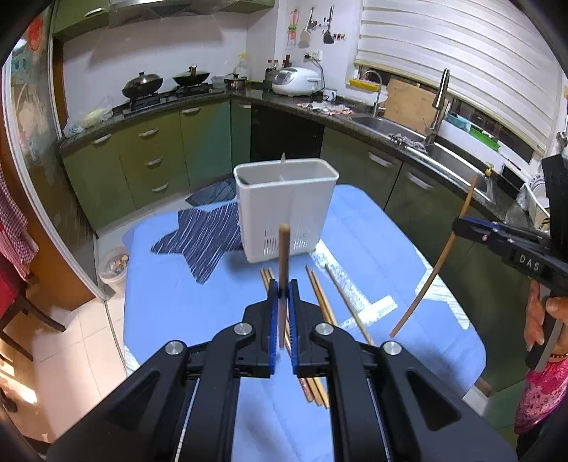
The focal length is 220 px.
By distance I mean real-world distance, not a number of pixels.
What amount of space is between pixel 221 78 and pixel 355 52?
1.16m

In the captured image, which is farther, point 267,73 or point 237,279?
point 267,73

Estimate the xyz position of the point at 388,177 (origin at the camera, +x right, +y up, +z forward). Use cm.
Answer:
(43.2, 22.4, 78.6)

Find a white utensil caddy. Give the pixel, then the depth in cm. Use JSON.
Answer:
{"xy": [284, 210], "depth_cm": 31.1}

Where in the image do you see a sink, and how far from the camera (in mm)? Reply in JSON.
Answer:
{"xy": [387, 124], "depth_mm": 977}

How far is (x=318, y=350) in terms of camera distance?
0.236 feet

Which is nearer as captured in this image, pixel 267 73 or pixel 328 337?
pixel 328 337

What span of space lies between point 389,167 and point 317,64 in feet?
3.79

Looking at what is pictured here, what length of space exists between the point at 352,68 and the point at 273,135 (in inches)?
31.40

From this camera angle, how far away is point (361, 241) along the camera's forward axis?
43.8 cm

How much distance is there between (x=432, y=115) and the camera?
87.5cm

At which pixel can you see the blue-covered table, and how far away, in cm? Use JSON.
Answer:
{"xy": [373, 231], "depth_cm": 46.1}

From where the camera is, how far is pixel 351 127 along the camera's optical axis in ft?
2.67

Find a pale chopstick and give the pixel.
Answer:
(440,259)

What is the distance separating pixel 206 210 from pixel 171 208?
51.50 inches

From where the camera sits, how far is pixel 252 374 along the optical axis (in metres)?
0.07

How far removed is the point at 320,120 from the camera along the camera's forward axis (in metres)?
0.91

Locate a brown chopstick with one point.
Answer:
(283, 256)

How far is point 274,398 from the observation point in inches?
8.66

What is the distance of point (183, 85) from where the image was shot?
1261 millimetres

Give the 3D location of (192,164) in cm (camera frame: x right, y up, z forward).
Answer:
(-68.5, 53.4, 153.4)

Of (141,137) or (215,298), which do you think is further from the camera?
(141,137)
